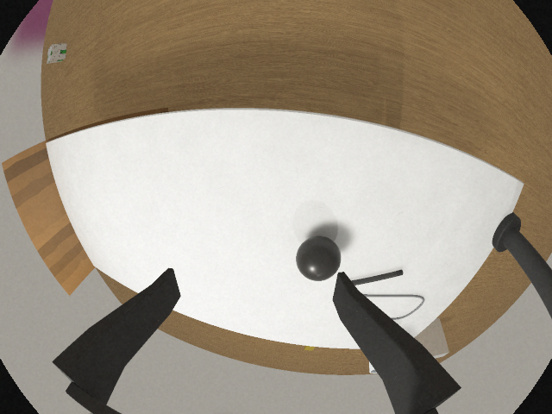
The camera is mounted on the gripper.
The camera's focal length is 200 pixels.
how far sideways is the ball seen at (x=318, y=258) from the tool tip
right 7.0 cm

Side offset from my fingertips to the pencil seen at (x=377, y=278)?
right 20.0 cm

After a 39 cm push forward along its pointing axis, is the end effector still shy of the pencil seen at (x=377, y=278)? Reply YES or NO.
NO

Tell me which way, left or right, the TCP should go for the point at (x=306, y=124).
right

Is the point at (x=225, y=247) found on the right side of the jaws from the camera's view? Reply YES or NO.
NO

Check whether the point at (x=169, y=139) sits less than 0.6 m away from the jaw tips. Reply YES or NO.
YES

